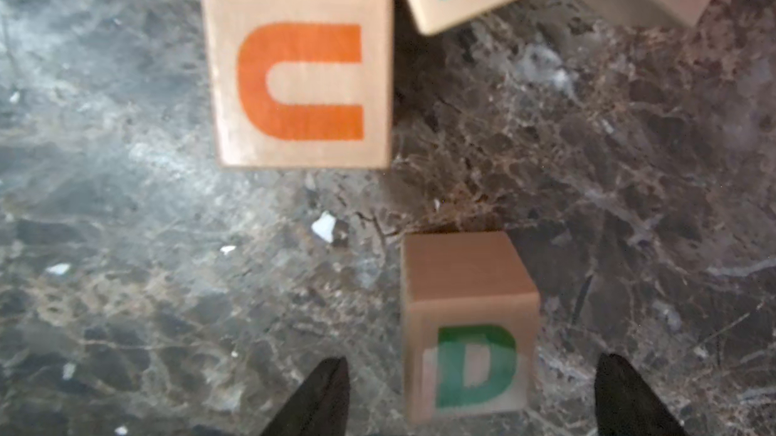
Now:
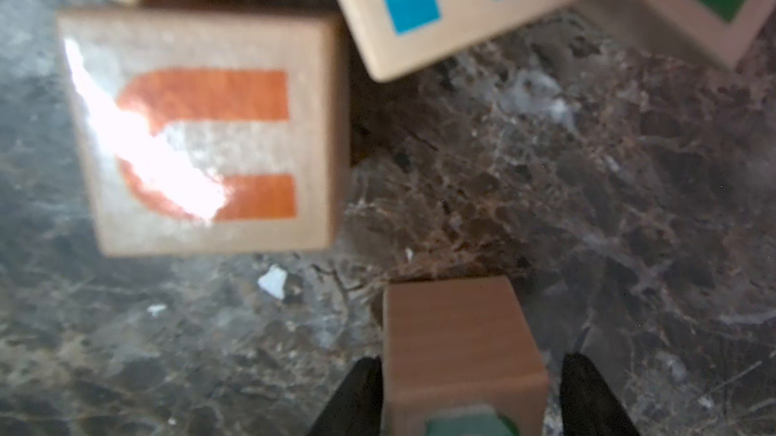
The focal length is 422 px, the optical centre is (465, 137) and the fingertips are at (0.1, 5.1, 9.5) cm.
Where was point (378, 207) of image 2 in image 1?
[411, 161]
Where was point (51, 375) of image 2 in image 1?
[138, 307]
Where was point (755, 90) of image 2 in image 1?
[726, 63]
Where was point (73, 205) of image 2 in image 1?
[168, 157]
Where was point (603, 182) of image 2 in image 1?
[599, 142]
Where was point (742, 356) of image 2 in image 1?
[731, 307]
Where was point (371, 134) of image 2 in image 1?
[406, 99]
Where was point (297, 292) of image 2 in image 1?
[343, 236]
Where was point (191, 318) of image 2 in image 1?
[255, 258]
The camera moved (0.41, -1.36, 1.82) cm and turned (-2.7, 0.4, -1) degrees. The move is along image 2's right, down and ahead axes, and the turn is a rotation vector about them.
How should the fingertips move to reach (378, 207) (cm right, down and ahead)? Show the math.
Match in image 1: (411, 161)
Lens distortion: small
Without the rotation = (411, 161) rotated by (2.7, -0.4, 1) degrees = (408, 140)
Disparity in y = 140 - 207 = -67 px
Pixels from centre = 140 - 137 = 3 px
Depth = (focal length * move down - pixels from centre * move ahead) / disparity = (422 * (-1.36) - 3 * 1.82) / (-67) = (-573.92 - 5.46) / (-67) = -579.38 / (-67) = 8.6 cm
Right of the camera = (x - centre x) * depth / focal length = (378 - 465) * 8.6 / 422 = -1.8 cm
Down from the camera = (y - centre y) * depth / focal length = (207 - 137) * 8.6 / 422 = 1.4 cm
From the fingertips = (right, down, depth) - fingertips = (-1.8, 1.4, 8.6) - (0.1, 5.1, 9.5) = (-1.9, -3.7, -0.9) cm
Between the fingers? no
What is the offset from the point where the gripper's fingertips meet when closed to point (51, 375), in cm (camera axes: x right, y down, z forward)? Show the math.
Match in image 1: (138, 307)
Lens distortion: small
Without the rotation = (138, 307) rotated by (2.7, -0.4, 1) degrees = (136, 280)
Disparity in y = 280 - 375 = -95 px
Pixels from centre = 280 - 137 = 143 px
Depth = (focal length * move down - pixels from centre * move ahead) / disparity = (422 * (-1.36) - 143 * 1.82) / (-95) = (-573.92 - 260.26) / (-95) = -834.18 / (-95) = 8.8 cm
Right of the camera: about -8.7 cm
Down from the camera: about 4.6 cm
From the fingertips = (right, down, depth) - fingertips = (-8.7, 4.6, 8.8) - (0.1, 5.1, 9.5) = (-8.8, -0.5, -0.7) cm
Between the fingers? no
